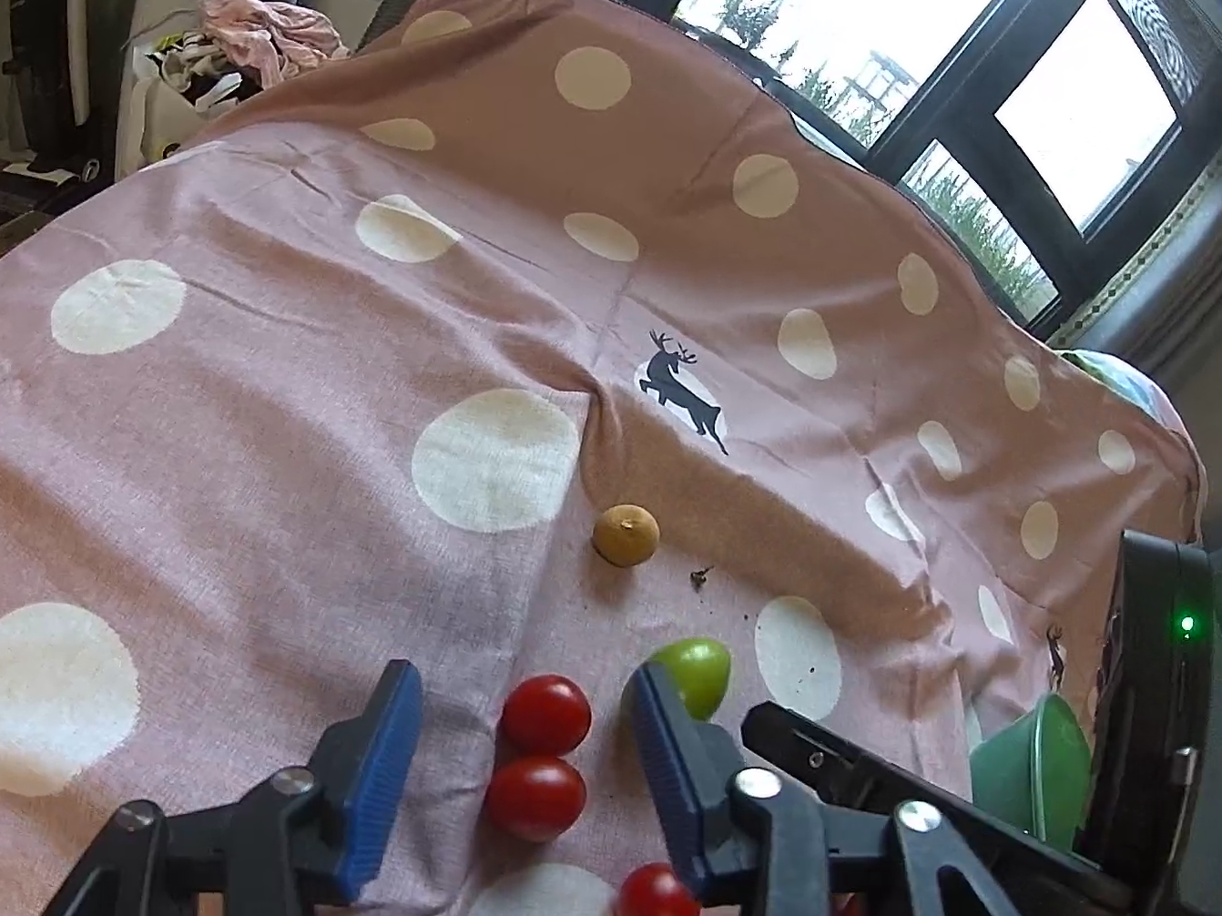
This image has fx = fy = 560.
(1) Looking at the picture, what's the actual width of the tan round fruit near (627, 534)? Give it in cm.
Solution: 2.7 cm
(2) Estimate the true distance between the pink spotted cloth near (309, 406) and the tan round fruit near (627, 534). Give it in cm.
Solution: 13.9 cm
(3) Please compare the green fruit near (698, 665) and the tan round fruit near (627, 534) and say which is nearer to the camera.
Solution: the green fruit
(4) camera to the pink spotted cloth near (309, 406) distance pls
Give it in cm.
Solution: 20.5 cm
